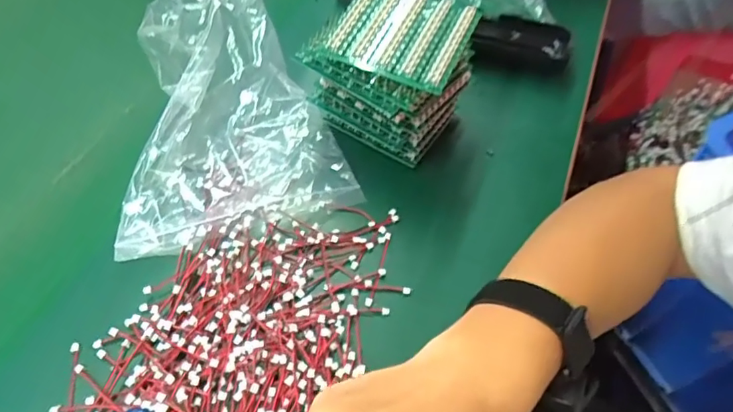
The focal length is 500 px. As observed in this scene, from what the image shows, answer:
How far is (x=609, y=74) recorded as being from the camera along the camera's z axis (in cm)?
122.6

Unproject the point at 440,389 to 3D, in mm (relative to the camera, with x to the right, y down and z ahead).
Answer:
(33, 82, 225)

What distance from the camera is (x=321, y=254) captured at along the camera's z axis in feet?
1.18

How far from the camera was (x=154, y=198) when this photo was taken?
0.36 metres

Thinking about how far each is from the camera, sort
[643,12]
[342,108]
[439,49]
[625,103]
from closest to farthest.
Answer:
[439,49], [342,108], [643,12], [625,103]

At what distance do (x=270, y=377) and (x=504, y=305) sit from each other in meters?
0.14

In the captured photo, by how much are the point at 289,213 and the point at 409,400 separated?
18.9 centimetres

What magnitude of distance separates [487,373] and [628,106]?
1.32m

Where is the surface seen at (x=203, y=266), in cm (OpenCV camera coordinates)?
(-11.1, 4.1, 33.9)

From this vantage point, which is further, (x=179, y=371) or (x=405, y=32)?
(x=405, y=32)

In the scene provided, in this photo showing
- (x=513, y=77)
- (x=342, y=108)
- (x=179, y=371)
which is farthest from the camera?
(x=513, y=77)

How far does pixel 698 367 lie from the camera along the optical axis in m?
0.61

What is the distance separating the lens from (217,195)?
0.38 m

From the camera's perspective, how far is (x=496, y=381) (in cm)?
23.5

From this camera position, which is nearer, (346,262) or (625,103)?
(346,262)

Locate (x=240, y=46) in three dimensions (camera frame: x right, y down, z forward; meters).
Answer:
(-0.102, -0.129, 0.404)

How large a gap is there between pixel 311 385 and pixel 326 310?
0.05 m

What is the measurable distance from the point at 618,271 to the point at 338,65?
223 mm

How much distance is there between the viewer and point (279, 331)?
0.32 meters

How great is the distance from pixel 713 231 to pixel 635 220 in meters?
0.04

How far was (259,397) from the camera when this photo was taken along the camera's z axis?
0.965 feet

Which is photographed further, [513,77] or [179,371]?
[513,77]

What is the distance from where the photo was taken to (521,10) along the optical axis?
50.8 cm
